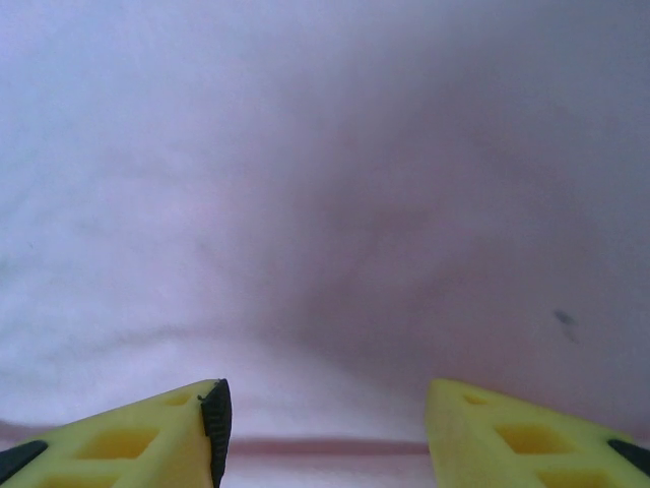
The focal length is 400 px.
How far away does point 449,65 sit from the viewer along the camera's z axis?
0.299 feet

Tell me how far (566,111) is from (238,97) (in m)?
0.084

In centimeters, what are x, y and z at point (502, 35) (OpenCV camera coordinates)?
(3.9, -4.7, 8.6)

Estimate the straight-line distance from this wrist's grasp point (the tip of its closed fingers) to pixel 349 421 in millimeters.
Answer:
16

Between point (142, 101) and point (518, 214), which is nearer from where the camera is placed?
point (518, 214)

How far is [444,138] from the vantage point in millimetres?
92

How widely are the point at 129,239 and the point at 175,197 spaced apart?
2.5 cm

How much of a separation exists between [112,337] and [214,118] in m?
0.086

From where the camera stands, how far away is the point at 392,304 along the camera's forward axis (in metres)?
0.098

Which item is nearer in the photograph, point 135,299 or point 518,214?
point 518,214

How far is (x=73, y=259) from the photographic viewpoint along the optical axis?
0.151m

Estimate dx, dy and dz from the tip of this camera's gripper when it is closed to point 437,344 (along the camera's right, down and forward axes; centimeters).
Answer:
(2.6, -1.3, 0.1)

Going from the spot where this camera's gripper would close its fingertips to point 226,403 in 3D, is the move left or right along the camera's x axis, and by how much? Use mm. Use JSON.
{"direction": "left", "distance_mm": 23}

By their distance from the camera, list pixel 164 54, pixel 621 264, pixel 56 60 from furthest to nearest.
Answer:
pixel 56 60 → pixel 164 54 → pixel 621 264

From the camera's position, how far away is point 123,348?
140mm

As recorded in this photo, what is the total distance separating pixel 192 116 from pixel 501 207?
94mm

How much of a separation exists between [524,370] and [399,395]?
29 millimetres

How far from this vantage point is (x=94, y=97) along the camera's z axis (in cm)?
14.3

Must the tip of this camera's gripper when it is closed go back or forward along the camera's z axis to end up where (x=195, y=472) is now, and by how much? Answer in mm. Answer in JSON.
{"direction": "back", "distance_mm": 20}

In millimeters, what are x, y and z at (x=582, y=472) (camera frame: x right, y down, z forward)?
(37, 33, 57)

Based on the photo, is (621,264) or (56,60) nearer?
(621,264)

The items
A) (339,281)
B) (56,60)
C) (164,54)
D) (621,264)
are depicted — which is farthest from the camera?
(56,60)

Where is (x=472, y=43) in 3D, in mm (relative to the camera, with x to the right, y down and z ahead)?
(33, -46, 89)

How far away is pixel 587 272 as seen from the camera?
8.1cm

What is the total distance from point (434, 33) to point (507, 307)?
65 mm

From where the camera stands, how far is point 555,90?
0.082 m

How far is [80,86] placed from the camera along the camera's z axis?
14.6 centimetres
